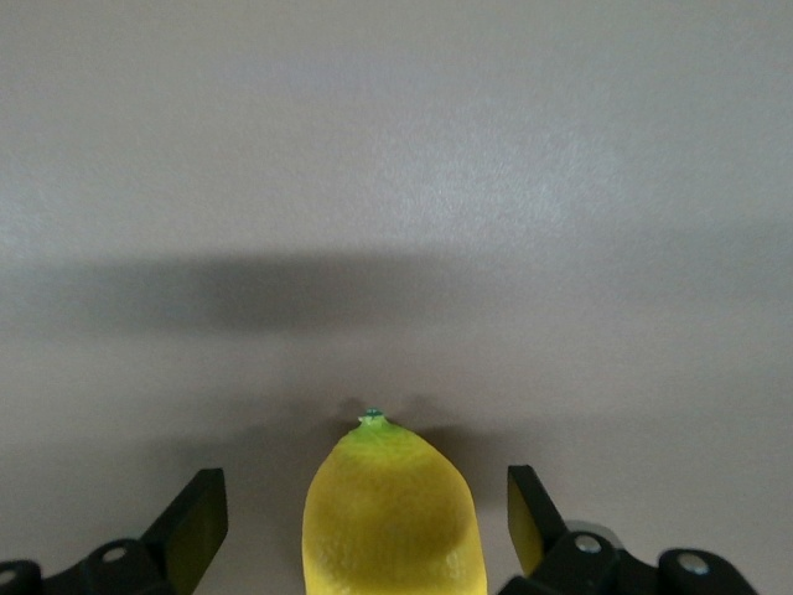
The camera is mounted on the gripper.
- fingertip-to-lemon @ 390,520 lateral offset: right: 8 millimeters
